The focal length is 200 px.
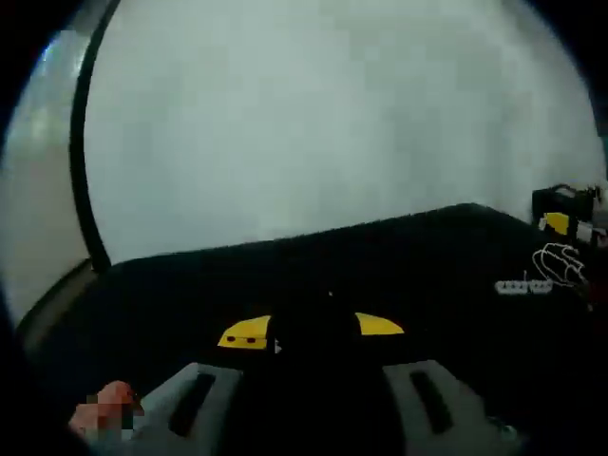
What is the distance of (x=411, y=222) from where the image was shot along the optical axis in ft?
1.430

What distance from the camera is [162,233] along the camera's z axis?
17.00 inches

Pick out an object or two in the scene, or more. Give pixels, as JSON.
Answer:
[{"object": "grey rack", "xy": [524, 286]}, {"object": "dark desk", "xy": [398, 256]}]

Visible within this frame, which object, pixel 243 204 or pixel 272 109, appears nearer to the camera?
pixel 272 109

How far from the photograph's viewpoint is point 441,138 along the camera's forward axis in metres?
0.417

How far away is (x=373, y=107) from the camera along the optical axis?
384mm

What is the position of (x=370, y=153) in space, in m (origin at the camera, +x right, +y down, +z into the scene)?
(0.138, -0.172, 0.422)

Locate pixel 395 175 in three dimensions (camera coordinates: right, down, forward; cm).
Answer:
(20.9, -13.0, 44.5)

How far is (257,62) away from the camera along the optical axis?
325mm

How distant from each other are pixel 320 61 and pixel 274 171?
286 mm

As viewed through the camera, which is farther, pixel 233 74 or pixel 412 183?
pixel 412 183

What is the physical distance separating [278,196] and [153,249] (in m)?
0.396

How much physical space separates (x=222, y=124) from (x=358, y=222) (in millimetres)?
389

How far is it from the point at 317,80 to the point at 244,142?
0.215 m

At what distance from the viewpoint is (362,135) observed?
1.330 feet

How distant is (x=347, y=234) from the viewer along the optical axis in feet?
1.419

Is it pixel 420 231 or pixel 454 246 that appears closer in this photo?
pixel 454 246

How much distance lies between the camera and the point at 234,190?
421 millimetres
